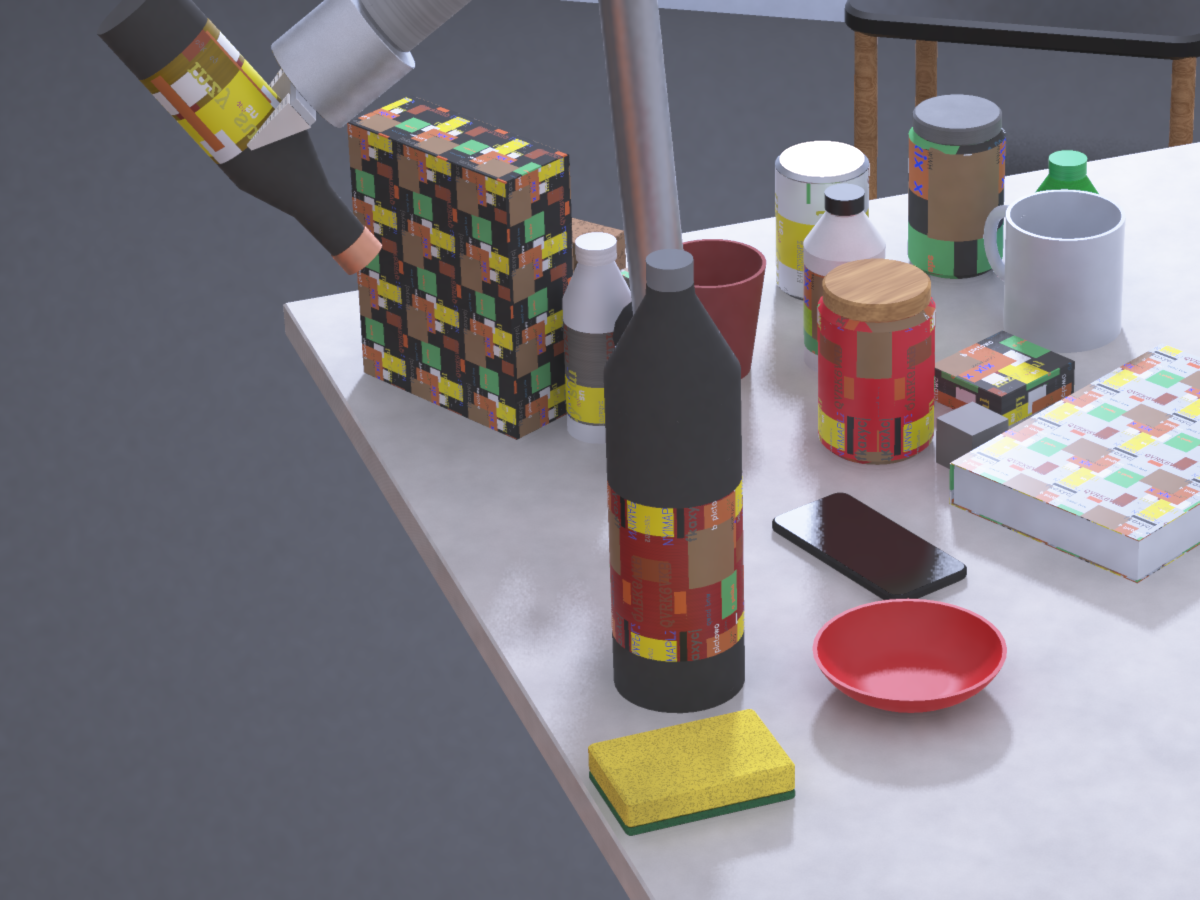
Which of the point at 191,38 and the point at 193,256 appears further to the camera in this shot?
the point at 193,256

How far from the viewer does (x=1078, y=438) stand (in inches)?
111.08

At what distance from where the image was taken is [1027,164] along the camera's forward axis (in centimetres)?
535.4

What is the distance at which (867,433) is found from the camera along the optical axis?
2849mm

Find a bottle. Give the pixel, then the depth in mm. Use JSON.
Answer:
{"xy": [591, 332], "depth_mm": 2864}

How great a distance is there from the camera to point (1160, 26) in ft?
15.038

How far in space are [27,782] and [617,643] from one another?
1.631 meters

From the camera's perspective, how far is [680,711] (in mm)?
2579

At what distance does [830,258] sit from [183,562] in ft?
5.519

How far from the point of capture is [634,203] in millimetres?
2752

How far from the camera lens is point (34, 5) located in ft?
19.581

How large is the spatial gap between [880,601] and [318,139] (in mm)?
2965

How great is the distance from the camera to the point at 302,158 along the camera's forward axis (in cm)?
255.6

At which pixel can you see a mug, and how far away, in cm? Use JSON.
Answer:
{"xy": [1060, 268], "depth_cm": 298.0}

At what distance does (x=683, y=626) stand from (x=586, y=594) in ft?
0.596

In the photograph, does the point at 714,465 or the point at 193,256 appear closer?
the point at 714,465

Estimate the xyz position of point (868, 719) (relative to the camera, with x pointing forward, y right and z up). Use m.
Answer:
(2.566, 0.176, -0.177)

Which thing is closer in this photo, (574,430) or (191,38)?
(191,38)

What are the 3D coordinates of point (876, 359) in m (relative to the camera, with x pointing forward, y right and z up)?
(2.819, 0.199, 0.065)
